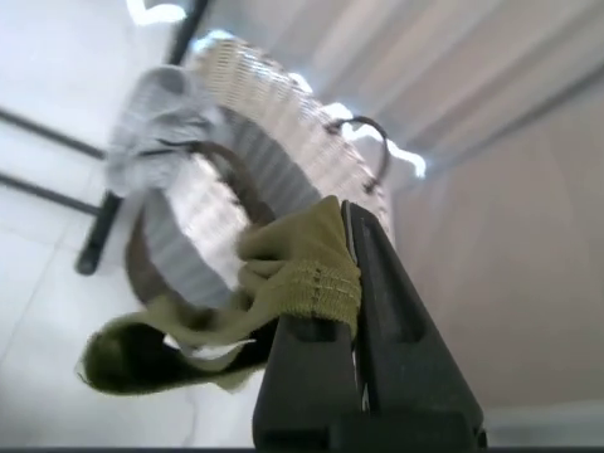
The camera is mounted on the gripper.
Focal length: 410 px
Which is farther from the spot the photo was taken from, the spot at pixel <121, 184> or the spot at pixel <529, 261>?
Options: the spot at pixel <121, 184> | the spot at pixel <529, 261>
the spot at pixel <529, 261>
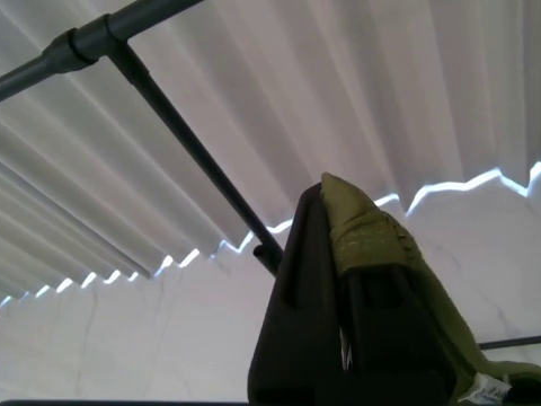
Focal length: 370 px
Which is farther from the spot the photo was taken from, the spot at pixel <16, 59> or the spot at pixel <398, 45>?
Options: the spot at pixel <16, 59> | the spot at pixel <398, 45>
the spot at pixel <16, 59>
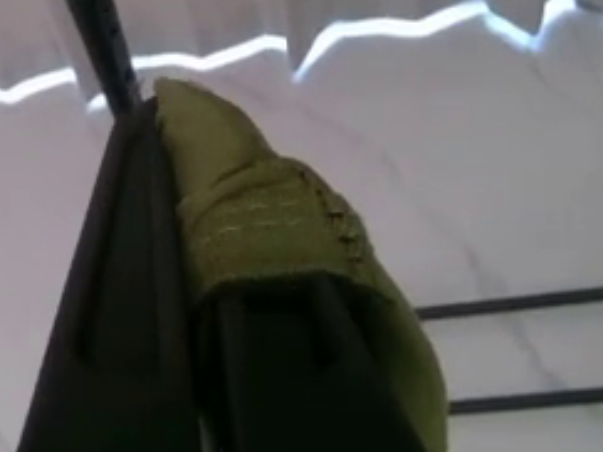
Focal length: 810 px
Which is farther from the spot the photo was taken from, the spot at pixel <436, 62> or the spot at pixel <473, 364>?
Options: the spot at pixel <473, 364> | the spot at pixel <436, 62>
the spot at pixel <436, 62>
